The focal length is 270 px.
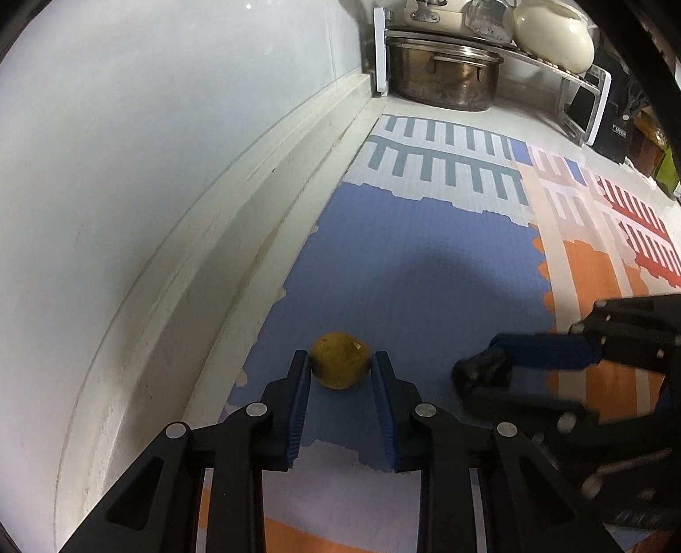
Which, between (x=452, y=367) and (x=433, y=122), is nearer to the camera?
(x=452, y=367)

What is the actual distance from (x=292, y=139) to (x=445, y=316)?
0.175 m

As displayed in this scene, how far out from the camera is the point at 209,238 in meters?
0.138

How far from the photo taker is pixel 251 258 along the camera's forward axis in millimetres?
172

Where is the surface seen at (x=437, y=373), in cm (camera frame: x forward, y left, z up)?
(12.9, -5.0, -5.0)

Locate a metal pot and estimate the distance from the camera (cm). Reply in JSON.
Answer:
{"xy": [441, 77], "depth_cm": 30.9}

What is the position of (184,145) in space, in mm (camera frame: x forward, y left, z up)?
(114, 81, 69)

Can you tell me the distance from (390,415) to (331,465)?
0.056 meters

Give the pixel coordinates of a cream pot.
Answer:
(552,31)

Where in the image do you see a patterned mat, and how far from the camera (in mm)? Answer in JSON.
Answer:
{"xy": [432, 264], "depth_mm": 170}

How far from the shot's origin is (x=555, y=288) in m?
0.151

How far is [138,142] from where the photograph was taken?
0.282 ft

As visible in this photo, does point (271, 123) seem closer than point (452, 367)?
No

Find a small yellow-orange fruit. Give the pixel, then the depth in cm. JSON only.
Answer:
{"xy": [339, 360], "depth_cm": 11.3}

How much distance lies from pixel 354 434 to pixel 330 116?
277 millimetres

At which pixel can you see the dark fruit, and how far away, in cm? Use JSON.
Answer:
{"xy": [479, 371], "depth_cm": 10.6}

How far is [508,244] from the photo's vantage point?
17.7 cm

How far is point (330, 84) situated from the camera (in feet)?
0.870

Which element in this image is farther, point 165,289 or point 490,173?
point 490,173

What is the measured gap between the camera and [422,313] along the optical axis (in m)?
0.150

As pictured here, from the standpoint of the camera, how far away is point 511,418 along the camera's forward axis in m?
0.078

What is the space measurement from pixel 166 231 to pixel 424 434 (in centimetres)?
14.3
